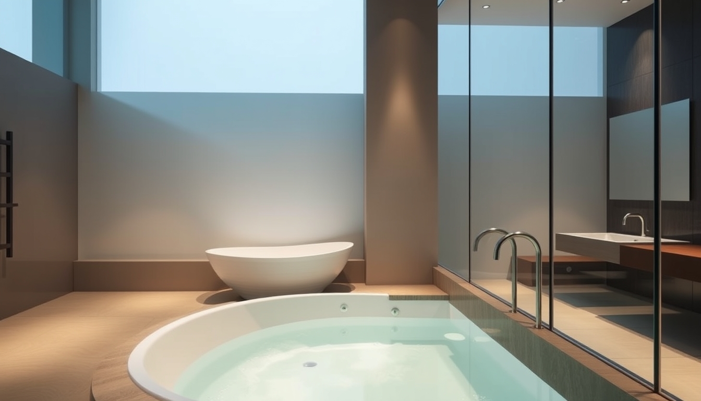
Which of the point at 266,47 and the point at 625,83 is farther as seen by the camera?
the point at 266,47

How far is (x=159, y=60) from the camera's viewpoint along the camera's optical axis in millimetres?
4703

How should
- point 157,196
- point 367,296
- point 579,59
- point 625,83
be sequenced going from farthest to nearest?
point 157,196 → point 367,296 → point 579,59 → point 625,83

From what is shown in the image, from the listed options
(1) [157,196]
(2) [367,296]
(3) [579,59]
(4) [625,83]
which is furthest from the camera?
(1) [157,196]

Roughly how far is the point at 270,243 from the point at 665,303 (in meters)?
3.47

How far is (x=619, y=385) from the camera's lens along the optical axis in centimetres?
166

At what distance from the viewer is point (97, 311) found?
141 inches

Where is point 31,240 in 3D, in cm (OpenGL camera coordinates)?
(-238, -30, -376)

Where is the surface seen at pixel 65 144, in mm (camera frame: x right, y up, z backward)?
(-2418, 472, -4289)

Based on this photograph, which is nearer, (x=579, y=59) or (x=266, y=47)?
(x=579, y=59)

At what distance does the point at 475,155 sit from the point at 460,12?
1.14 meters

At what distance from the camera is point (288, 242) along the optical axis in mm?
4586

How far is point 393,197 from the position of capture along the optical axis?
420cm

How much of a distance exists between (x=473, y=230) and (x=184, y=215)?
2561 mm

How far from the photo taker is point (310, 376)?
2.67m

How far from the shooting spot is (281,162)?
459cm

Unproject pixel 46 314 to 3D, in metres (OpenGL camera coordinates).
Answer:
(-2.14, -0.80, -3.55)

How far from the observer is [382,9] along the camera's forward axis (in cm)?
420

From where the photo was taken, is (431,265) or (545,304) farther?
(431,265)

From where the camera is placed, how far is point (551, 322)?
7.68ft

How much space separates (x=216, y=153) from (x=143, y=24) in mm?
1404

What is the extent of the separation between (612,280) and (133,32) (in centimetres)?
451

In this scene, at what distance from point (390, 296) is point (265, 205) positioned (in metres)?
1.51
